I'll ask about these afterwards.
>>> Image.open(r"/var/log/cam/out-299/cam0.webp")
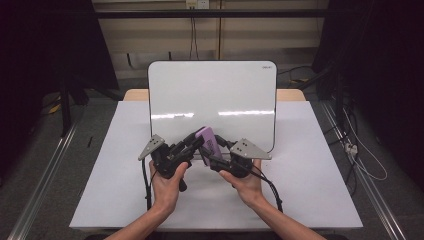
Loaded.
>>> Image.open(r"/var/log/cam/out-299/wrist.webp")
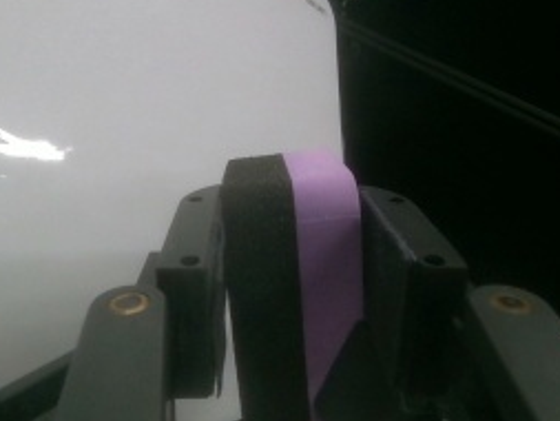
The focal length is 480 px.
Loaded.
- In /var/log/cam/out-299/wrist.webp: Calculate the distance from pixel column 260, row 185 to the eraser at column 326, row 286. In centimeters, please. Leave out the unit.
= 2.4
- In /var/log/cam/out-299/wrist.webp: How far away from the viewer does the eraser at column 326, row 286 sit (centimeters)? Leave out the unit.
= 9.6
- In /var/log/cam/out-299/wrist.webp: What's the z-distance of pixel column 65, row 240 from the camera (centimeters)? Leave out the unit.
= 17.8
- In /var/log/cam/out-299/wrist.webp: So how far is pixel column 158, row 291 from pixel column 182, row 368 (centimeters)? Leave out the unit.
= 1.4
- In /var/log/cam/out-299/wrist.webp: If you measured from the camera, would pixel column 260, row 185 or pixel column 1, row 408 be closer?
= pixel column 1, row 408
